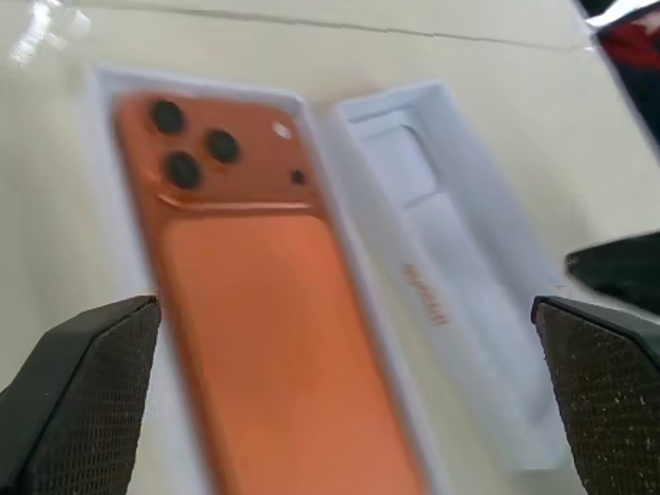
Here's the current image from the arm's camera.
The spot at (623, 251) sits 21.4cm from the camera.
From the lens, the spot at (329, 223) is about 22.1cm away.
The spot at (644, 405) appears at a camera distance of 7.2cm.
